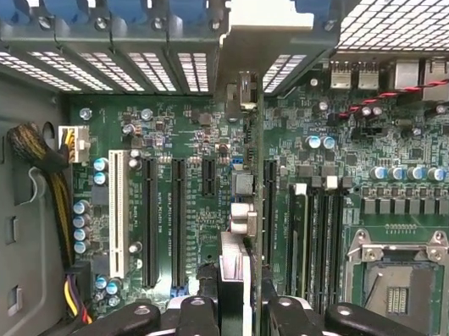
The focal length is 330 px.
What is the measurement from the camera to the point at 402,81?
207mm

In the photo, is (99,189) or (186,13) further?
(99,189)

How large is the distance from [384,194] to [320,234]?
5.3 cm

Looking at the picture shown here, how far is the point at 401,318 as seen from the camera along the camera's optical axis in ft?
0.784

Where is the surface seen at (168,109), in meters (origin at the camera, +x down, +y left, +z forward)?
(-0.040, 0.039, 0.230)

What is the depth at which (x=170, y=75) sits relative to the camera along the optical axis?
6.88 inches

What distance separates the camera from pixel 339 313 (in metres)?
0.101

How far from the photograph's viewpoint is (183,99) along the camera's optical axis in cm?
23.0

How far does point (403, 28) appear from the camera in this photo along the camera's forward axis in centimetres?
16.0

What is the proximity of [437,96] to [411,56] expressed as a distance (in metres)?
0.030

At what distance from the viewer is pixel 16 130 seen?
16.2 centimetres

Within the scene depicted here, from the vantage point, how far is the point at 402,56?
0.201m

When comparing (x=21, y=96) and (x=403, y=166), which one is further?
(x=403, y=166)

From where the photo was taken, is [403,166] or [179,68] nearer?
[179,68]

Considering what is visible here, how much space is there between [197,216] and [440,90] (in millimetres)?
173

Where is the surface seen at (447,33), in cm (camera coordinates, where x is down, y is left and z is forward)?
(-6.6, -11.0, 16.9)

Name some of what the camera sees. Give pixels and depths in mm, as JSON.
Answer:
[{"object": "gpu", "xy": [242, 226], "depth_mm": 136}, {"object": "green motherboard", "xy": [191, 184], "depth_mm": 232}]

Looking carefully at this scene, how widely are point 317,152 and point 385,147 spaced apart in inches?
1.89
